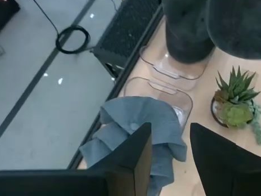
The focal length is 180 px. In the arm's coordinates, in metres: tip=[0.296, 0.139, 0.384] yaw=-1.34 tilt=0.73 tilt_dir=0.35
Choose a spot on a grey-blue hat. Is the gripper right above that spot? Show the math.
Grey-blue hat: pixel (149, 112)
Where the gripper would land: (171, 155)
Error right in the image ≈ -0.042 m
Error up in the image ≈ 0.084 m
Image right, in the arm's axes = (cos(yaw), sin(yaw)) = (cos(-1.34), sin(-1.34)) = (0.229, -0.973)
Image up, in the arm's axes = (-sin(yaw), cos(yaw)) = (0.973, 0.229)
Move = error right × image right + error up × image up = -0.042 × (0.229, -0.973) + 0.084 × (0.973, 0.229) = (0.072, 0.060) m
New position = tip + move = (0.296, 0.139) + (0.072, 0.060) = (0.368, 0.199) m
Length of the move = √(0.072² + 0.060²) = 0.094 m
Lined up (within 0.02 m)? 0.094 ≥ 0.02, so no
